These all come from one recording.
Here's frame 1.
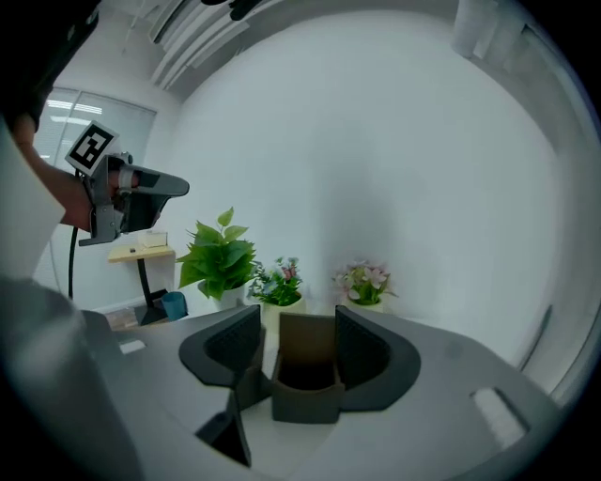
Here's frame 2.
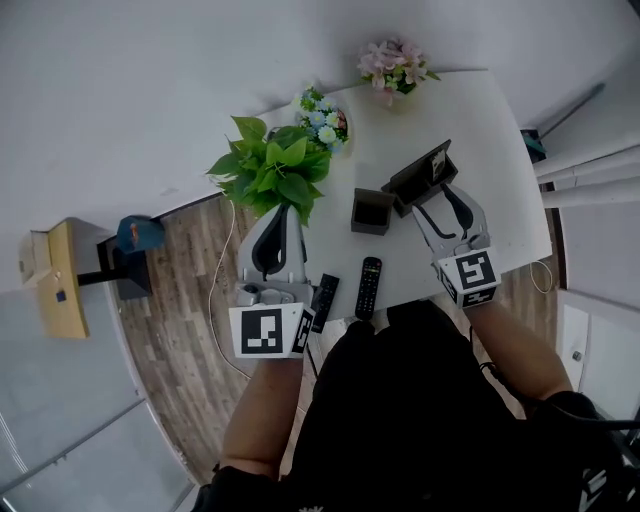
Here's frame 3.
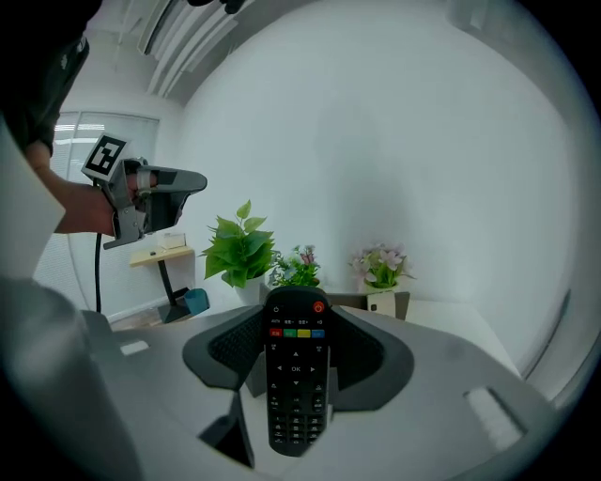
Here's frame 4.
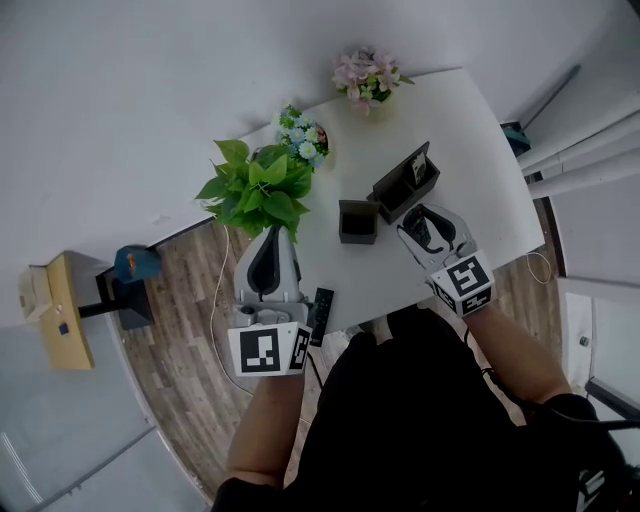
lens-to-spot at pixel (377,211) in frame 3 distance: 41 cm.
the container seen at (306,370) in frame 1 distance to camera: 16 cm.
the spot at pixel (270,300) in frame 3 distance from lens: 10 cm.
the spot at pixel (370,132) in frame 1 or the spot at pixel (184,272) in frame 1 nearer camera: The spot at pixel (184,272) in frame 1.
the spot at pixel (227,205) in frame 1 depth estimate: 67 cm.
